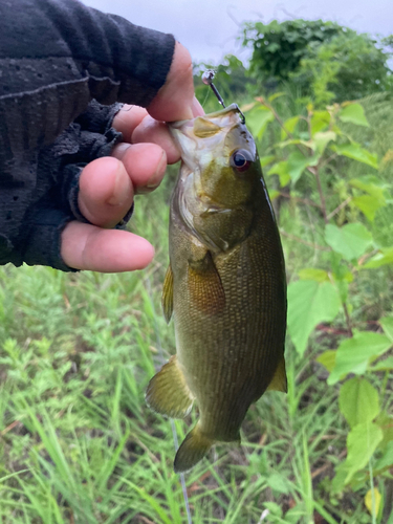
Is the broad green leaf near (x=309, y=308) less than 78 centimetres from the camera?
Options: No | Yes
Yes
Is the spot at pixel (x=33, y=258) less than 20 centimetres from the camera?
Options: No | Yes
No
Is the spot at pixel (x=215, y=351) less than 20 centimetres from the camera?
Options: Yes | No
No
